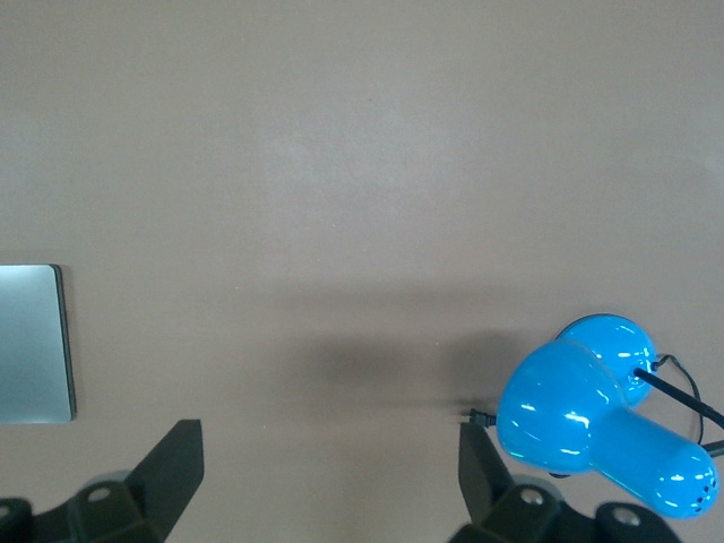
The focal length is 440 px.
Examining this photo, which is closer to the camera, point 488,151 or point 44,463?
point 488,151

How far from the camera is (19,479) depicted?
1.963ft

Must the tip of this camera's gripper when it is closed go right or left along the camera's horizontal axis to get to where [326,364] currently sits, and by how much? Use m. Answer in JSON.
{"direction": "left", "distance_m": 0.040}

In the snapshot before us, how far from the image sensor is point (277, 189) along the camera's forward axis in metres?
0.545

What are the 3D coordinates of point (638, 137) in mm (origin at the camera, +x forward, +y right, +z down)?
(533, 336, -167)

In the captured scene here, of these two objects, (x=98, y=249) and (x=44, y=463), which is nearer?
(x=98, y=249)

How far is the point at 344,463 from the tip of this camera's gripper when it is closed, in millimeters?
472

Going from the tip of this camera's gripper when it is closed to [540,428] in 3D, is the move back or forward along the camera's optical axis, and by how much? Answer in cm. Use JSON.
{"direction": "forward", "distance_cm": 18.0}

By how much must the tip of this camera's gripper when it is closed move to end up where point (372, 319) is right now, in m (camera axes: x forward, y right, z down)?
(0.402, 0.021, 0.000)

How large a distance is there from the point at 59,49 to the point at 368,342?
52.2cm

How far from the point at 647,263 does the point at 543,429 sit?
0.333 m

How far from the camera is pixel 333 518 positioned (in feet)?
1.976

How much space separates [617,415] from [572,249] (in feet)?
0.901

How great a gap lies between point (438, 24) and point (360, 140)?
6.48 inches

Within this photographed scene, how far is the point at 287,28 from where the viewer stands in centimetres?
52.0

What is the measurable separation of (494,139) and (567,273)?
192 millimetres

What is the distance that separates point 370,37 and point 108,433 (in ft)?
2.024

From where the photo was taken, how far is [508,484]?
0.113 meters

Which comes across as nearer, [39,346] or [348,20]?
[348,20]

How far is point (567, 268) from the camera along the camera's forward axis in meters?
0.555

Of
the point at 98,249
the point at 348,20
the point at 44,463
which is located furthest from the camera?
the point at 44,463

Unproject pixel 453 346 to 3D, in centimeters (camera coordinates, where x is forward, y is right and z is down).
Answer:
(56.9, 11.5, 9.5)

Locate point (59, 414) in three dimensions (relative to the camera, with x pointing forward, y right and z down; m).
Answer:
(0.577, -0.407, 0.188)

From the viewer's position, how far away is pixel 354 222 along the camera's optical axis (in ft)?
1.803

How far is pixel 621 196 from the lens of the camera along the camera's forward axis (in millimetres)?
542

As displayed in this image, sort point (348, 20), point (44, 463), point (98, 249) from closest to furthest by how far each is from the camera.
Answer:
1. point (348, 20)
2. point (98, 249)
3. point (44, 463)

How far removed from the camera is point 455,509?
1.965ft
